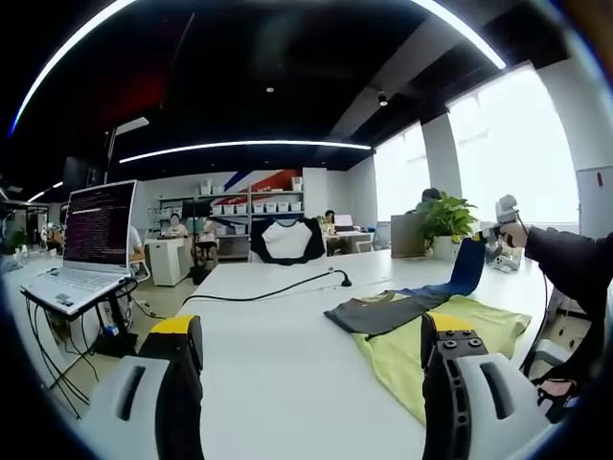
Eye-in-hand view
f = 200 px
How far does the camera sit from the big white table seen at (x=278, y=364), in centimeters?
I'd say 26.9 cm.
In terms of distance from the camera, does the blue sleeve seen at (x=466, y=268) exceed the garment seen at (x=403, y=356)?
yep
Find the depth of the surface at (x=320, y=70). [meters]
Depth: 2.027 m.
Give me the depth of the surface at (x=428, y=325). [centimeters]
That's 9.0 cm.
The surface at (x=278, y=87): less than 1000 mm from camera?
nope
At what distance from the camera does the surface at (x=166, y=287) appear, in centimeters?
Around 255.6 cm.
